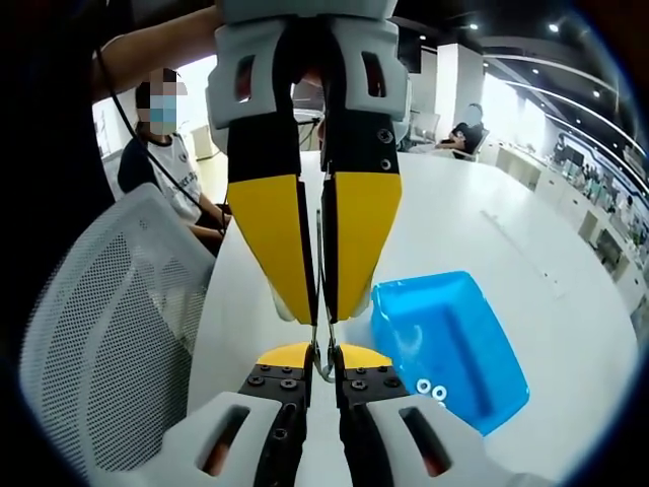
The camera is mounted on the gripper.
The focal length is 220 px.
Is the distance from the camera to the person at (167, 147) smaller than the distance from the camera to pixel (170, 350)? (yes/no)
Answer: No.
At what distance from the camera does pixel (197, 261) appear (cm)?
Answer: 26.9 centimetres.
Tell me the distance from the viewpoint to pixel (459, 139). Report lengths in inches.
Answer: 65.5 inches.
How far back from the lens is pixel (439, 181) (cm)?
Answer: 55.2 centimetres.
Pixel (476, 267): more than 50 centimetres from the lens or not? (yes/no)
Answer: No.
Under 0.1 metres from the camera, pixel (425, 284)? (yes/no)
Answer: No.
